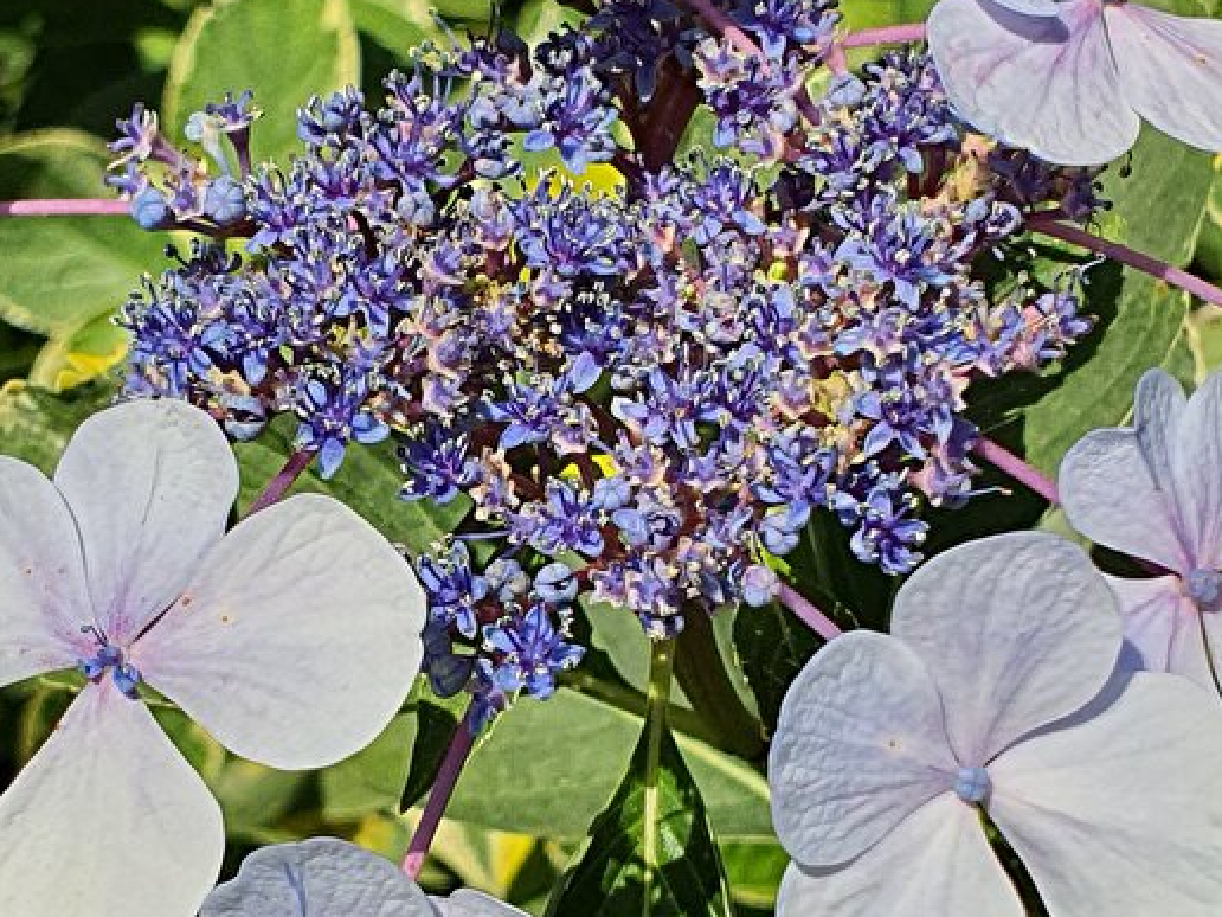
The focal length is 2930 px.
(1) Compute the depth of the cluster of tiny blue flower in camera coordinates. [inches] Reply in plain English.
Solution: Measured from the camera, the cluster of tiny blue flower is 8.1in away.
